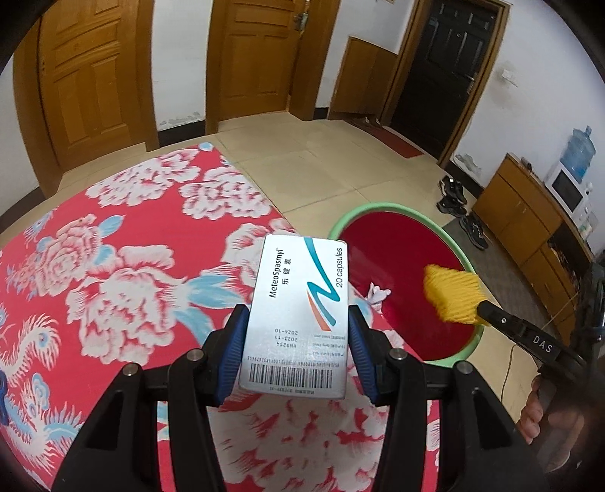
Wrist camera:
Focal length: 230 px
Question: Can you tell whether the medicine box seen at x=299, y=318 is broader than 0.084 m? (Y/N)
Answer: N

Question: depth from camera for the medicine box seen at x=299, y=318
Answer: Roughly 11.0 cm

